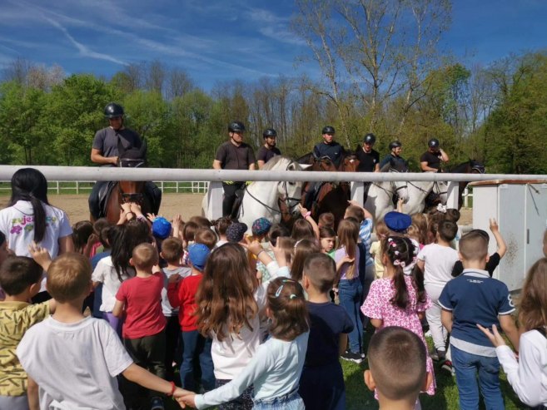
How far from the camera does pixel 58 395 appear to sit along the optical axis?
87.1 inches

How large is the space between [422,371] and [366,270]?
3.36 m

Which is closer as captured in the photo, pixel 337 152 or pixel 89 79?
pixel 337 152

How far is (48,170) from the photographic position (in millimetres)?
3469

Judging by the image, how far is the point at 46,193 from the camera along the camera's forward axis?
317 centimetres

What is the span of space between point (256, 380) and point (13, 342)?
4.33ft

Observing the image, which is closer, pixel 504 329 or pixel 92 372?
pixel 92 372

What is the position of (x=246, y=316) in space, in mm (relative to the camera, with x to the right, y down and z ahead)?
(-165, 670, 2615)

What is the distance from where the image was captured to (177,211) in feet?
35.0

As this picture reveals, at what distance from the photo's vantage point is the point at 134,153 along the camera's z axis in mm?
5069

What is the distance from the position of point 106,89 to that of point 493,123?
36871 mm

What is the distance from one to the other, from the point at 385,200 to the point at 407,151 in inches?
572

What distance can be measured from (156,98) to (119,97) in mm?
4927

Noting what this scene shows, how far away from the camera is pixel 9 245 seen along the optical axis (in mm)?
3043

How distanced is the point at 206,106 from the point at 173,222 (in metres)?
50.7

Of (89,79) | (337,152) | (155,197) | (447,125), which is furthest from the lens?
(89,79)

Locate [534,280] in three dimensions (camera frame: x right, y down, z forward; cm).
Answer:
(146, 42, 243)

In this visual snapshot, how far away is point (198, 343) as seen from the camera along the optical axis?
3611 mm

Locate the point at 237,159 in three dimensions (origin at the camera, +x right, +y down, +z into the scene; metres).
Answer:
(-0.58, -0.74, 7.03)

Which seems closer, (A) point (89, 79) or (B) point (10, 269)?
(B) point (10, 269)

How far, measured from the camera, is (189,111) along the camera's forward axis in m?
53.5

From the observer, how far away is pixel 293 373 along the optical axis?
8.09ft

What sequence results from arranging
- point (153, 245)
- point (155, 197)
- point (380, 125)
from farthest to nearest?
point (380, 125), point (155, 197), point (153, 245)
